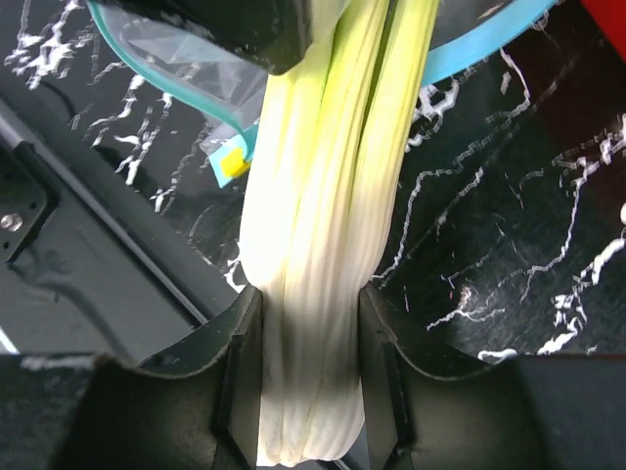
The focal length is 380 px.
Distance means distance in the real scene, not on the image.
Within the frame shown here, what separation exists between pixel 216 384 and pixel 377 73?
10.3 cm

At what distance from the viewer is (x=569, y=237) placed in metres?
0.202

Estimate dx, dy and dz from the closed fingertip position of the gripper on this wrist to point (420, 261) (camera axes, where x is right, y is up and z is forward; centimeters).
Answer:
(6.2, 0.6, 7.4)

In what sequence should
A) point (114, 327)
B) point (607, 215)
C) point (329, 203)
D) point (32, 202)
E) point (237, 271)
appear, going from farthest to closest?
point (32, 202), point (114, 327), point (237, 271), point (607, 215), point (329, 203)

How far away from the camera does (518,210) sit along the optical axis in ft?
0.691

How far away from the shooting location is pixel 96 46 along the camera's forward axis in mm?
308

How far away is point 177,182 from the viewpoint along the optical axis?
0.901 ft

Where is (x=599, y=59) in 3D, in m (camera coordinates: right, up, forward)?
(0.153, 0.098, 0.206)

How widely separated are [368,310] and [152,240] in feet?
0.698

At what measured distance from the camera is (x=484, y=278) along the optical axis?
0.697 ft

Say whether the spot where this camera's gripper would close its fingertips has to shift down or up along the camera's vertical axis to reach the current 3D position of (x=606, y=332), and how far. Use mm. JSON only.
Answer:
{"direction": "down", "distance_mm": 28}

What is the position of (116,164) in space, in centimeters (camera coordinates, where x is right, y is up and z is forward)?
(-15.4, 5.8, 29.2)

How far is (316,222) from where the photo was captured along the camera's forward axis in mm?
118

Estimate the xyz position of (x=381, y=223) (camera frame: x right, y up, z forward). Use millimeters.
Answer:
(22, 5, 128)

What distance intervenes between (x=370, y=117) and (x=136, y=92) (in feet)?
0.796

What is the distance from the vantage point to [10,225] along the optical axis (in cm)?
30.2

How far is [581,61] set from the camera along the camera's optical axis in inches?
8.18

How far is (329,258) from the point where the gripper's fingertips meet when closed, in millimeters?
32

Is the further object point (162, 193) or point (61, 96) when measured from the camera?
point (61, 96)

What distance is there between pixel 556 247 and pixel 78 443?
22.7cm

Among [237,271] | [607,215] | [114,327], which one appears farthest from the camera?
[114,327]

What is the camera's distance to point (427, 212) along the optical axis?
0.224 m

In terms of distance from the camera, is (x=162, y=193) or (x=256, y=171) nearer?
(x=256, y=171)

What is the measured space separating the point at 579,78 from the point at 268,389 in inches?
8.89

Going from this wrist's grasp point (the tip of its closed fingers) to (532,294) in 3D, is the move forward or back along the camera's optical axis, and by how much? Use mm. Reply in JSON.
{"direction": "forward", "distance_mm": 56}

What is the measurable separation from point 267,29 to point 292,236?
0.189 ft

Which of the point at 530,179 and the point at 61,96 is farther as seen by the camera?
the point at 61,96
